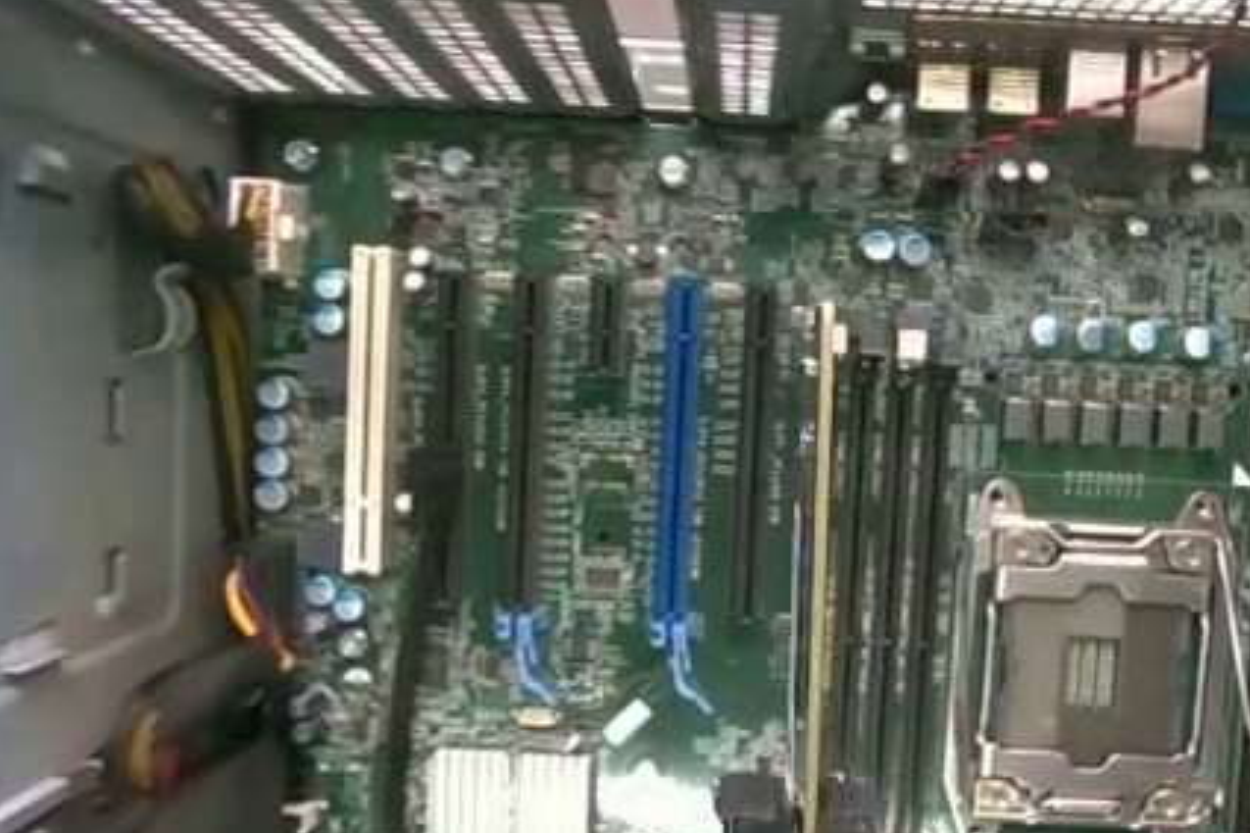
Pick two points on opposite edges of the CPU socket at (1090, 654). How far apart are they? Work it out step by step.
Physical size ≈ 8.3 cm
Endpoints: (1081, 826), (1098, 526)
Size in the image = √((1098 − 1081)² + (826 − 526)²) = 300 px
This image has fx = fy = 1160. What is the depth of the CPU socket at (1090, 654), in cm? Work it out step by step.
Distance from the camera = focal length × physical size ÷ size in the image = 1160 × 8.3 ÷ 300 = 32.1 cm
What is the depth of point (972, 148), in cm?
28.6
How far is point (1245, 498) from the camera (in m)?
0.32
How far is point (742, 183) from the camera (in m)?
0.31
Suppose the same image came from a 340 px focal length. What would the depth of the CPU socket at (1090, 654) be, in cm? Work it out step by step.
Distance from the camera = focal length × physical size ÷ size in the image = 340 × 8.3 ÷ 300 = 9.4 cm
